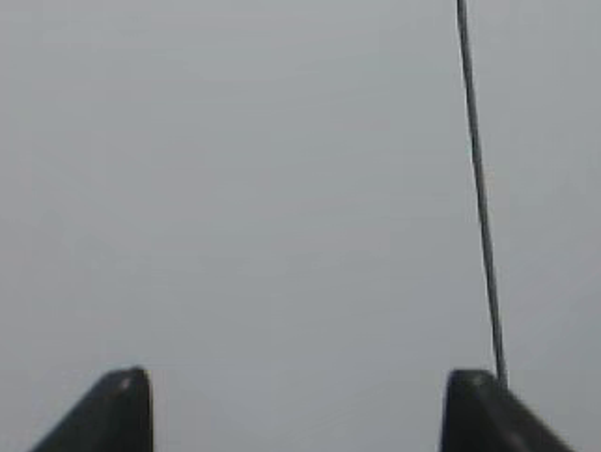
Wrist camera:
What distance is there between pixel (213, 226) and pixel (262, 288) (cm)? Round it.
3
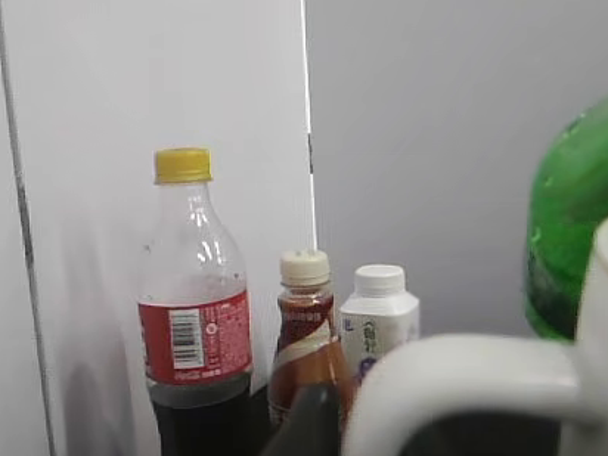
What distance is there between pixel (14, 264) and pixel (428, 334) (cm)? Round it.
44
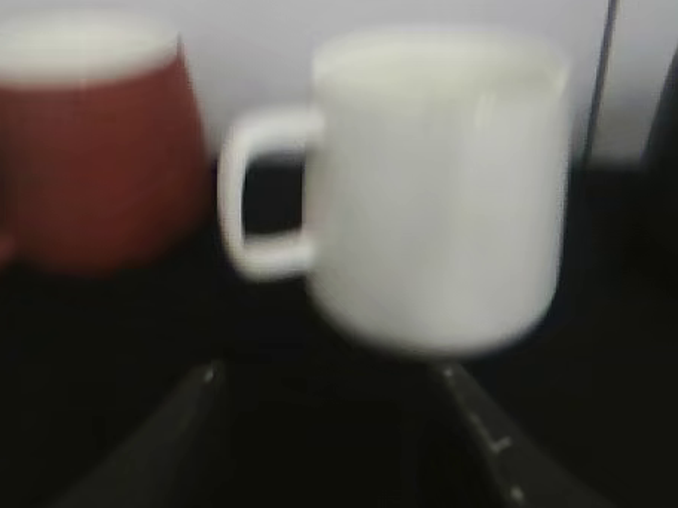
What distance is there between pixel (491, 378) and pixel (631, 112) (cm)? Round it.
18
